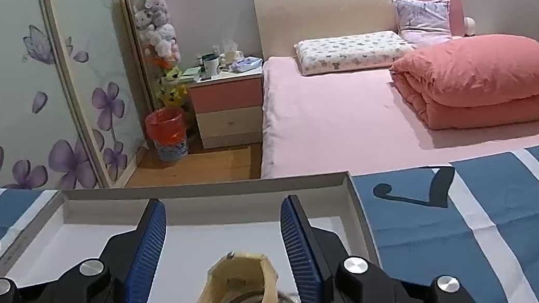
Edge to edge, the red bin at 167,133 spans 23.4 cm.
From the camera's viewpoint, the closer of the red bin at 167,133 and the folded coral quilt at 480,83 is the folded coral quilt.
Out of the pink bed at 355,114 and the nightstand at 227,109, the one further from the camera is the nightstand.
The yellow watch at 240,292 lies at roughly 21.3 cm from the camera.
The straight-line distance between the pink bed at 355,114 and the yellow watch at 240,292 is 106.1 cm.
